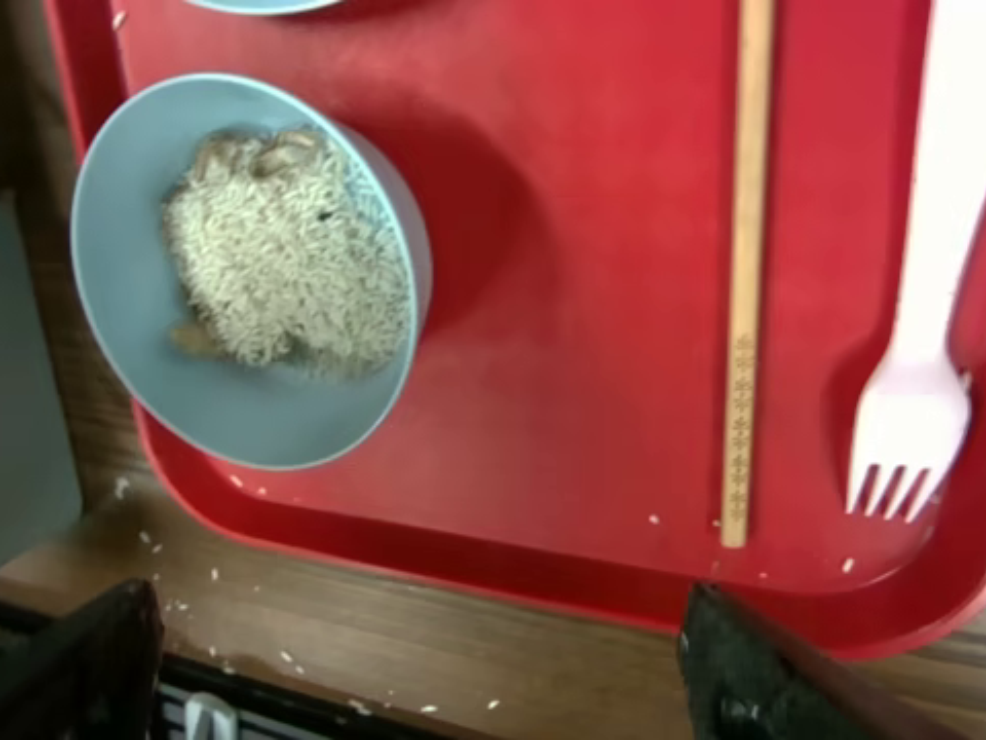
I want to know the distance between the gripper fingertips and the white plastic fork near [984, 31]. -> ~17.7 cm
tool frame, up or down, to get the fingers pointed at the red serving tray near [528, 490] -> down
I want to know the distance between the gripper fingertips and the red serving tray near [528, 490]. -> ~15.3 cm
